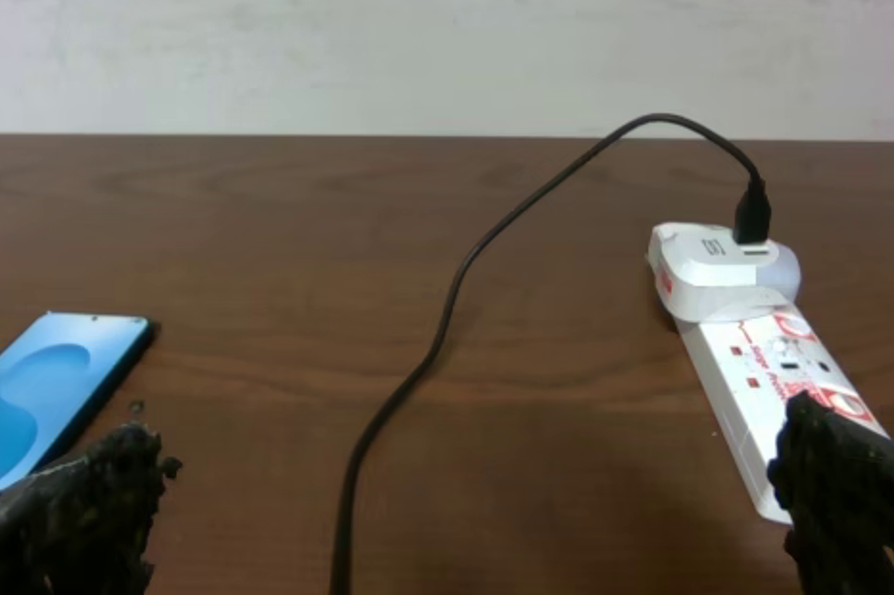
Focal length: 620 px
I need to line up with the phone at <12, 423>. How far sideways?
Answer: 21.0 centimeters left.
After going 6.5 centimeters forward, am I still short of the phone at <12, 423>?
Answer: Yes.
